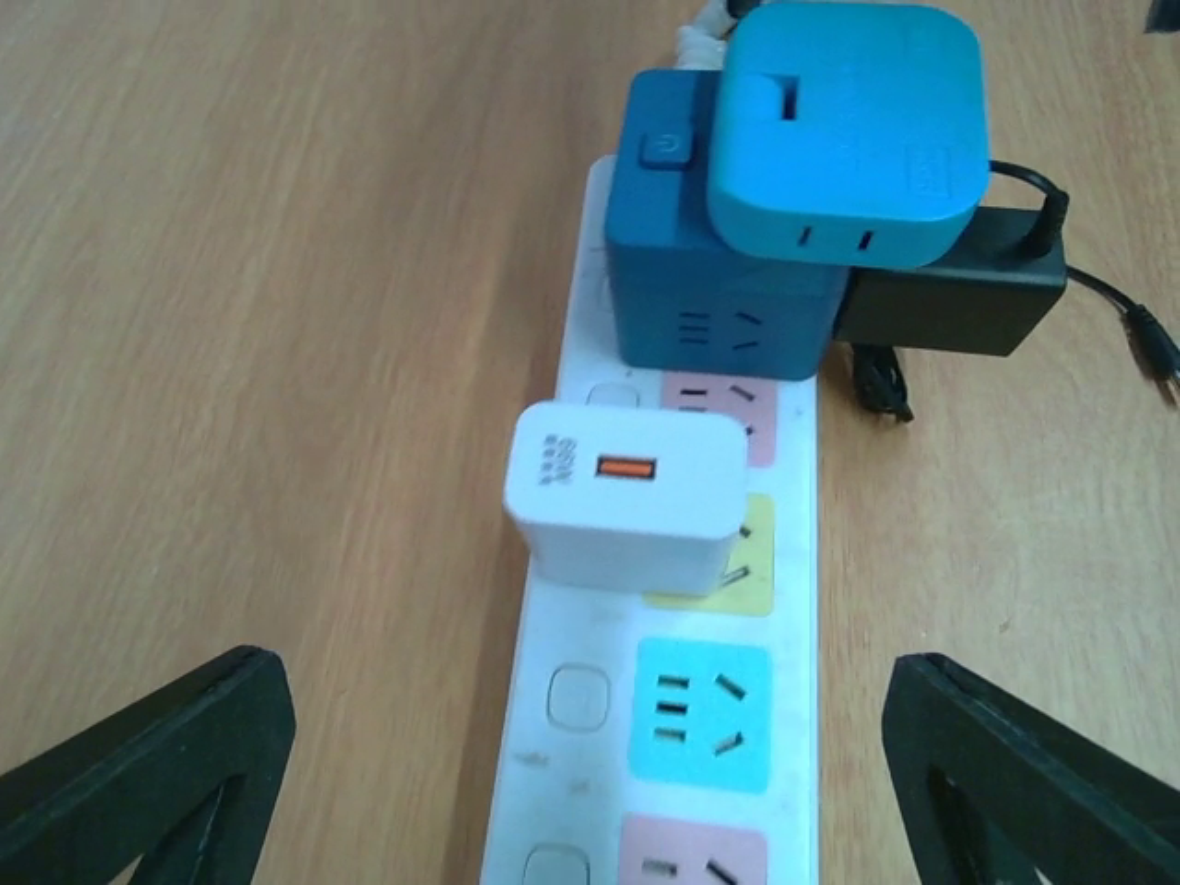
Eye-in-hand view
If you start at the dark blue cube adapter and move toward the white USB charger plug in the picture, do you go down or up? down
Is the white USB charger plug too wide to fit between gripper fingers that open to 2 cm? yes
